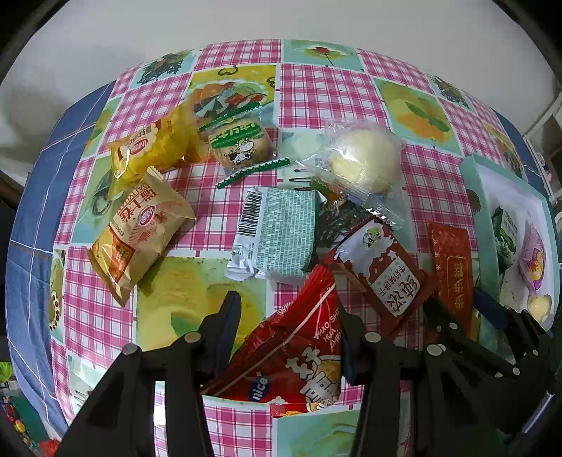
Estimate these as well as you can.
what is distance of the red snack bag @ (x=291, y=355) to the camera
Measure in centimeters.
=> 7.6 centimeters
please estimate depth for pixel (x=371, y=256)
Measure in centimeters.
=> 13.6 centimeters
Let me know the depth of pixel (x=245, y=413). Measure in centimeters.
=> 12.6 centimeters
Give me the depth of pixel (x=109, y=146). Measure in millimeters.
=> 149 millimeters
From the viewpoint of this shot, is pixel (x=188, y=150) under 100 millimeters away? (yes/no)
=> no
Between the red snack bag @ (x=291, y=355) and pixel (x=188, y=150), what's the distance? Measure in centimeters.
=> 18.2 centimeters
